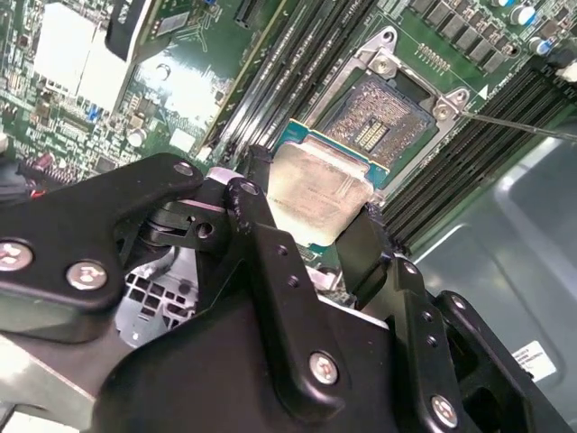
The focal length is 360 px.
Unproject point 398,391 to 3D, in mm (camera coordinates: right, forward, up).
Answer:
(23, 73, -36)

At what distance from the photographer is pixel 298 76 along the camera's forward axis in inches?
7.75

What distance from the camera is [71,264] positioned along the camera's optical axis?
6.0 centimetres

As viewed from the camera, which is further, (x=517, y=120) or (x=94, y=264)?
(x=517, y=120)

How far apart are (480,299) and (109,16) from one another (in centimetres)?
25.7

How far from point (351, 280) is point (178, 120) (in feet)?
0.481

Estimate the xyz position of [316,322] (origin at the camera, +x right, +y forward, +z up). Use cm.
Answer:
(0.6, 7.0, -2.1)

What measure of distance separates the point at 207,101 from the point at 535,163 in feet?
0.674

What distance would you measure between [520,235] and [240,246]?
7.30 inches

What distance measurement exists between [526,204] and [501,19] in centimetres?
10.5

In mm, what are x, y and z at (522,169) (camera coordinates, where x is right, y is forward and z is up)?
(151, 227, 29)

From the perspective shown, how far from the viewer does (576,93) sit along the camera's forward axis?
0.623 ft

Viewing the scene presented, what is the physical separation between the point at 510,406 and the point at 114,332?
0.294ft

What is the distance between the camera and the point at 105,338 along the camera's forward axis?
61 millimetres

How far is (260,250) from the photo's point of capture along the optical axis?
3.25 inches

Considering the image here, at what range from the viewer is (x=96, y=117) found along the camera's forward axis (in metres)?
0.216

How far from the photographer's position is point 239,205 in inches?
4.03

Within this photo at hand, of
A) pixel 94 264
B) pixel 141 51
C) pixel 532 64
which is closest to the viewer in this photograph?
pixel 94 264

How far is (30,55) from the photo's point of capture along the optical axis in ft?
0.643

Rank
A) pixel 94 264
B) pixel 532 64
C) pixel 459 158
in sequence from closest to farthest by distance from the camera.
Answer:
pixel 94 264
pixel 532 64
pixel 459 158

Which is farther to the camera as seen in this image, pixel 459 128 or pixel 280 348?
pixel 459 128

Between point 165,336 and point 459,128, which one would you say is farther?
point 459,128

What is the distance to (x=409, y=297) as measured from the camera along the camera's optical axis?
0.325 ft
